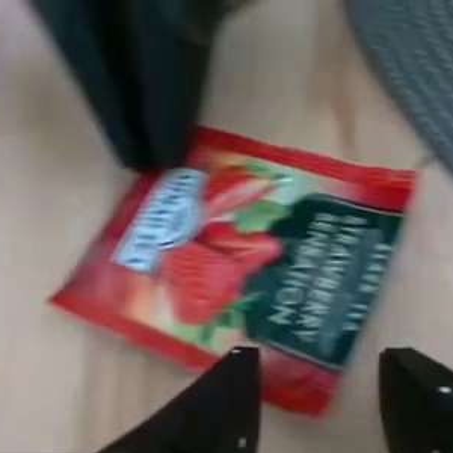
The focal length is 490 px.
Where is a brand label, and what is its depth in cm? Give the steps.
Location: (165, 225)
Edge pixels: (137, 270), (197, 170)
Apparent size = √((197 - 137)² + (270 - 170)²) = 117 px
Physical size ≈ 3.3 cm
Depth = focal length · physical size / apparent size = 490 · 3.3 / 117 = 13.8 cm
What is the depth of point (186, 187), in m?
0.14
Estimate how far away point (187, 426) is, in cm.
6.7
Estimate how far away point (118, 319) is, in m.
0.13
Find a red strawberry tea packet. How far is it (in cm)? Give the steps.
Location: (237, 257)
Edge pixels: (185, 364), (277, 147)
Apparent size = √((277 - 185)² + (364 - 147)²) = 236 px
Physical size ≈ 6.5 cm
Depth = focal length · physical size / apparent size = 490 · 6.5 / 236 = 13.5 cm
